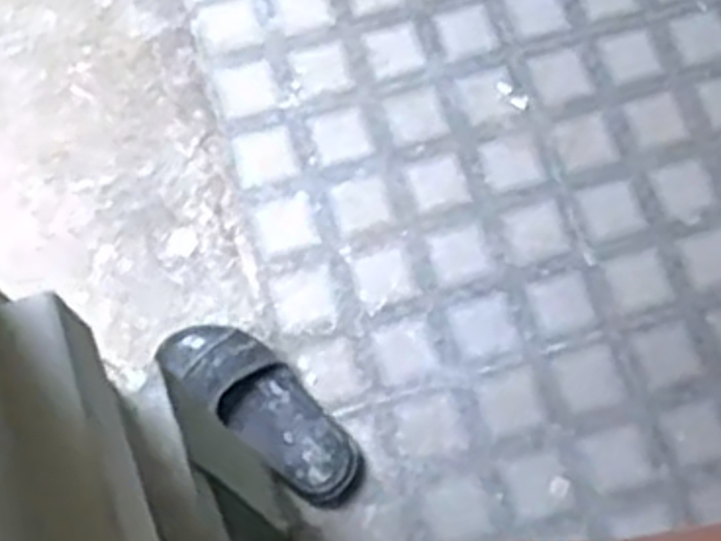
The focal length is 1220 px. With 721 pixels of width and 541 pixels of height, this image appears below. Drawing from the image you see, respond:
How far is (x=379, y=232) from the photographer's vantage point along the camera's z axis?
1566 millimetres

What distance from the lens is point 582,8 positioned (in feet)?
5.514

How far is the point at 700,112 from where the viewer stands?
1609mm

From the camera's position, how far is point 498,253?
1536 mm

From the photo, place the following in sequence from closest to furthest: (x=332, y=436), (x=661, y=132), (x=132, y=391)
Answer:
(x=132, y=391)
(x=332, y=436)
(x=661, y=132)

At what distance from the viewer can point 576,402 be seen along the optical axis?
1.475 m

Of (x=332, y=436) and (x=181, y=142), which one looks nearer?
(x=332, y=436)

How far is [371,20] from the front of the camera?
5.418ft

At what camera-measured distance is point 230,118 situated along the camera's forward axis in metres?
1.619

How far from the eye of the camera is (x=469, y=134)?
1.596m

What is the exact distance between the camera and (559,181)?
1.575 metres

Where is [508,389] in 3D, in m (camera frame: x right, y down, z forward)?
(0.181, 0.144, 1.482)

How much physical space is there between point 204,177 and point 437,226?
0.308 m

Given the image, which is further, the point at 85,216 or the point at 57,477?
the point at 85,216

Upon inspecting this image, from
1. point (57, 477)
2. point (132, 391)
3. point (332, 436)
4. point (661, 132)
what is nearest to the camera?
point (57, 477)

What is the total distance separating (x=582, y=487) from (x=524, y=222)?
34.3cm

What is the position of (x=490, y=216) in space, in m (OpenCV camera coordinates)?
(0.168, -0.069, 1.556)

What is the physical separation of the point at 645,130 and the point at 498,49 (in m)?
0.227

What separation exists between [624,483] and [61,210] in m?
0.784

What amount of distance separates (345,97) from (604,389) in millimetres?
509

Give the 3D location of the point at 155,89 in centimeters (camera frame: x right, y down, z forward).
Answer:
(-27.0, -24.2, 165.4)

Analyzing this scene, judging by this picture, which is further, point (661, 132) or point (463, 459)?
point (661, 132)

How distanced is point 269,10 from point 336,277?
1.260ft
